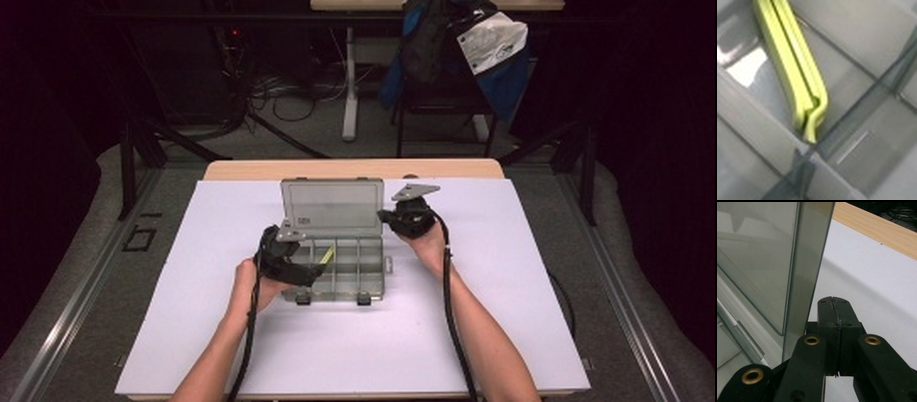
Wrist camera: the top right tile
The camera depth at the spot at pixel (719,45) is 6.3 inches.
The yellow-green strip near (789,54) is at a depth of 5.8 inches.
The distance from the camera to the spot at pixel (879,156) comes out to 5.9 inches.
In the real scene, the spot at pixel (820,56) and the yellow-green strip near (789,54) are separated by 0.7 inches, point to point.
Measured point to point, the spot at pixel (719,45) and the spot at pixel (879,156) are 2.7 inches apart.
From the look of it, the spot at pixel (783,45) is 5.8 inches from the camera.
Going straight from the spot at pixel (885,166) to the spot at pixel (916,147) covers 0.5 inches.
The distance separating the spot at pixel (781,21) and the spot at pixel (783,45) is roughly 0.4 inches.
